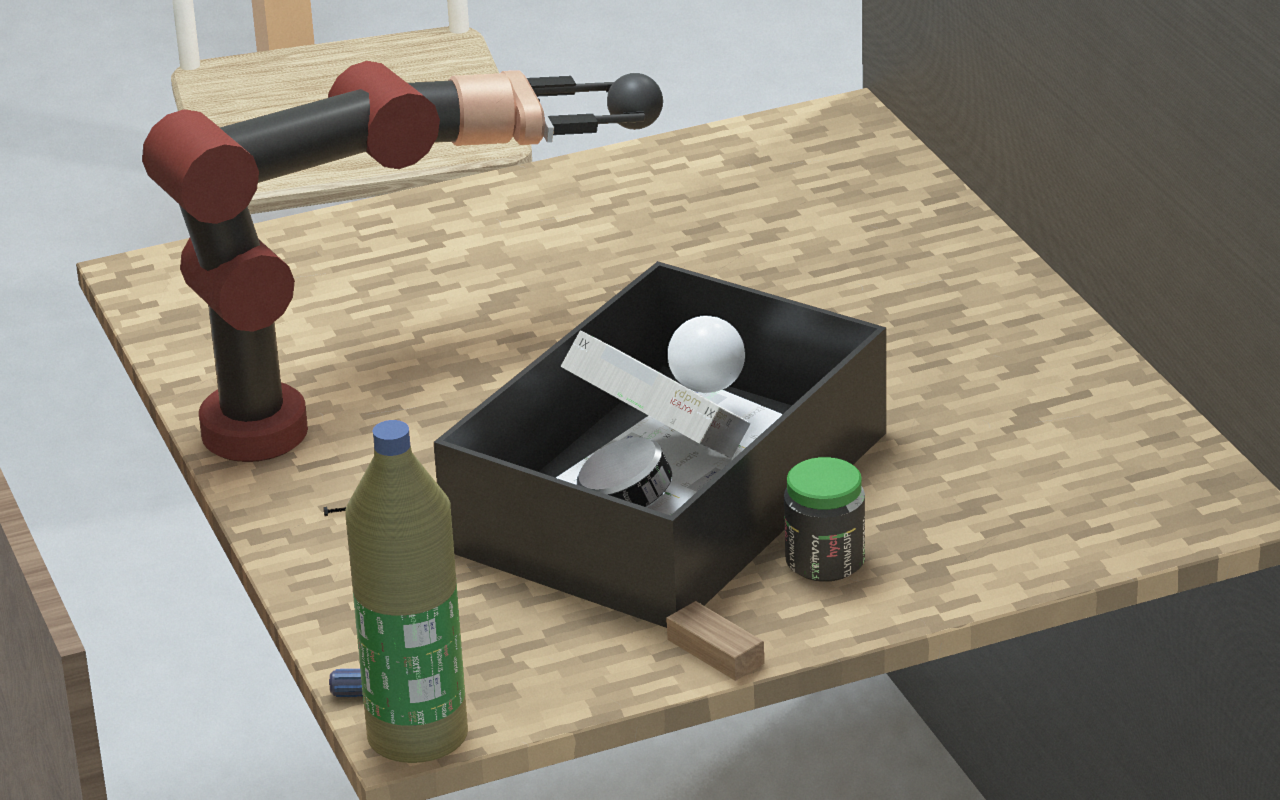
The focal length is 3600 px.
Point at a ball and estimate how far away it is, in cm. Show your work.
Location: (635, 99)
Edges: (607, 101), (662, 101)
Size in the image = 662 - 607 = 55 px
Actual size ≈ 5.5 cm
Distance from the camera = focal length × actual size / size in the image = 3600 × 5.5 / 55 = 360.0 cm
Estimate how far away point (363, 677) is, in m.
3.068
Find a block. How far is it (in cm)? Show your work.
Location: (715, 640)
Edges: (672, 614), (759, 666)
Size in the image = √((759 - 672)² + (666 - 614)²) = 101 px
Actual size ≈ 9.3 cm
Distance from the camera = focal length × actual size / size in the image = 3600 × 9.3 / 101 = 331.5 cm
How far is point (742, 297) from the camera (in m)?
3.511
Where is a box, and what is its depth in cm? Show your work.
Location: (655, 395)
Edges: (570, 348), (740, 441)
Size in the image = √((740 - 570)² + (441 - 348)²) = 194 px
Actual size ≈ 18.2 cm
Distance from the camera = focal length × actual size / size in the image = 3600 × 18.2 / 194 = 337.7 cm
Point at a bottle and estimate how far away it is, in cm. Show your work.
Location: (406, 604)
Edges: (353, 595), (456, 587)
Size in the image = √((456 - 353)² + (595 - 587)²) = 103 px
Actual size ≈ 8.7 cm
Distance from the camera = focal length × actual size / size in the image = 3600 × 8.7 / 103 = 304.1 cm
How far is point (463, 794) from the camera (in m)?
4.329
